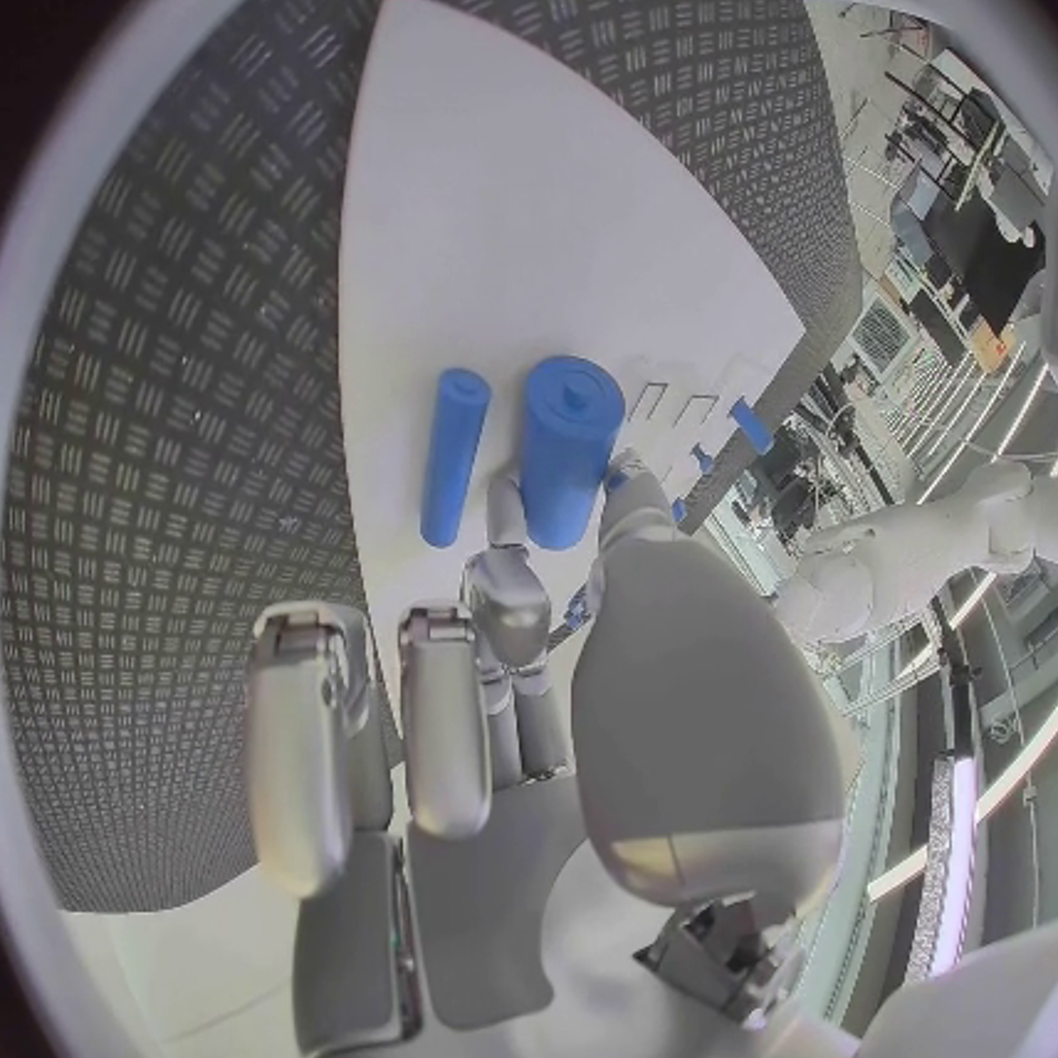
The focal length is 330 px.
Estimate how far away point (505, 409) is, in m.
0.108
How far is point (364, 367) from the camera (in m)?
0.065
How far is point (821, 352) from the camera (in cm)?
37.8
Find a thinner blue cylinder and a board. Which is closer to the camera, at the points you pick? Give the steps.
Thinner blue cylinder: pixel (456, 456), depth ~ 8.5 cm
Board: pixel (540, 211), depth ~ 6.4 cm
Compare the depths: 6.4 < 8.5
Answer: board
